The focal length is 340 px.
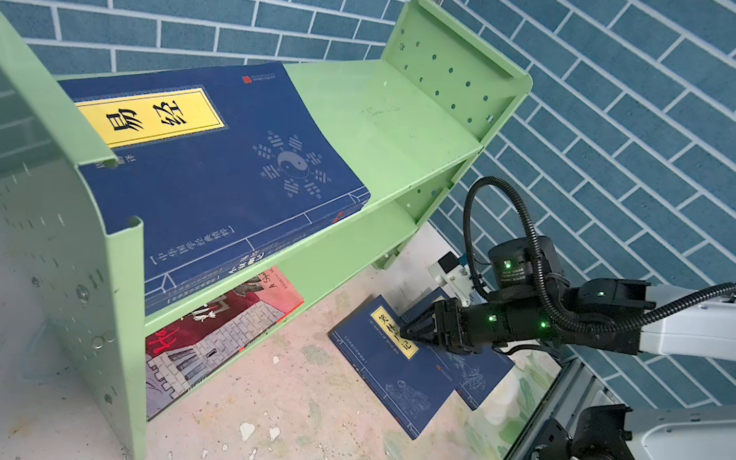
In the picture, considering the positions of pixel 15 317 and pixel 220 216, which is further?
pixel 15 317

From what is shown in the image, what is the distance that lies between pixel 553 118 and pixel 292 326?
620 millimetres

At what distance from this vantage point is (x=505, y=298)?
450 millimetres

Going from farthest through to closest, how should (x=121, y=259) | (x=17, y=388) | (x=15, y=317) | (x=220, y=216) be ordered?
(x=15, y=317) > (x=17, y=388) > (x=220, y=216) > (x=121, y=259)

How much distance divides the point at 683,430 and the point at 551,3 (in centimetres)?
65.5

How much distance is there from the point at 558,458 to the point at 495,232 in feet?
1.506

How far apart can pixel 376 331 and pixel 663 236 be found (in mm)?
523

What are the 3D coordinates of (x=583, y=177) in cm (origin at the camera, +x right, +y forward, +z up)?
(39.4, 75.5, 8.3)

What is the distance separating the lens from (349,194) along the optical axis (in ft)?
0.866

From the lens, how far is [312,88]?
1.299 ft

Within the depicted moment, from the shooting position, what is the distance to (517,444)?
57.9cm

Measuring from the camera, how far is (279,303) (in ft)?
1.203

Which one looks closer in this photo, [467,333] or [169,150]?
[169,150]

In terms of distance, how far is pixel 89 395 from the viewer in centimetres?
31.7

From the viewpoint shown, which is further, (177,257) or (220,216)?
(220,216)

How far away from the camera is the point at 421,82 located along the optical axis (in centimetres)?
55.3

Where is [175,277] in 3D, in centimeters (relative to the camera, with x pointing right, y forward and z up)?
(-9.3, 15.2, -2.1)

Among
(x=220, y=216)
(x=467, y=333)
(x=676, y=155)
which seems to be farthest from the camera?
(x=676, y=155)

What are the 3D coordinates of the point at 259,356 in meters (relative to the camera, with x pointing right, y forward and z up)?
(-0.154, 0.451, -0.166)

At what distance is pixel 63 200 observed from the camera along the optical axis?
0.111 meters

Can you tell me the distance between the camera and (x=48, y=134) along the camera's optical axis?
0.097 meters

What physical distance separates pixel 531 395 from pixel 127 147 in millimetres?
733

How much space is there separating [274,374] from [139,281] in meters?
0.367
